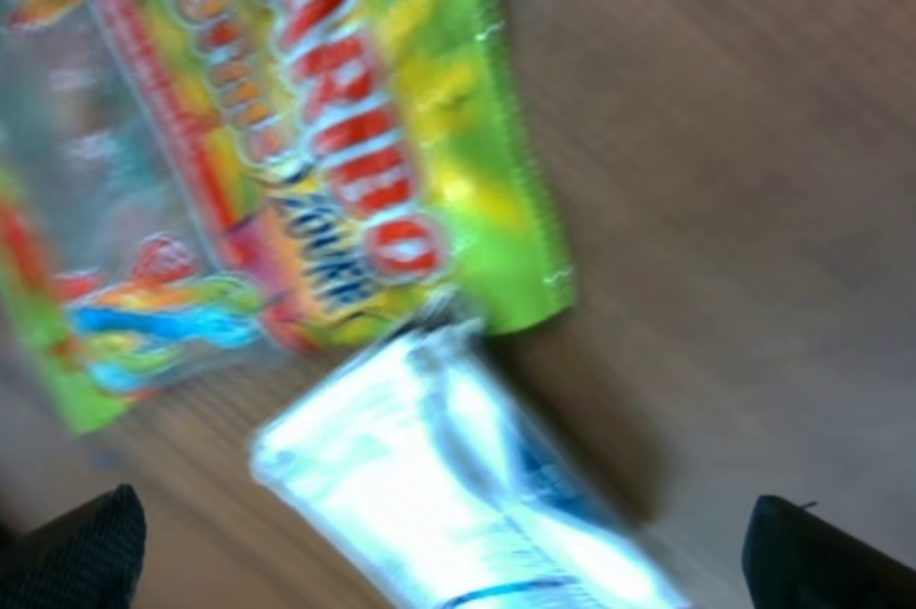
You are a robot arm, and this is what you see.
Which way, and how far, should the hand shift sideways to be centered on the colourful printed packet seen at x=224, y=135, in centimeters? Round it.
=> About 6 centimeters to the left, I think.
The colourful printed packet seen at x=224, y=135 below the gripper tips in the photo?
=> No.
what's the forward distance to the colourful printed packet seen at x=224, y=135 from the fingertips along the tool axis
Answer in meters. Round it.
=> Approx. 0.09 meters.
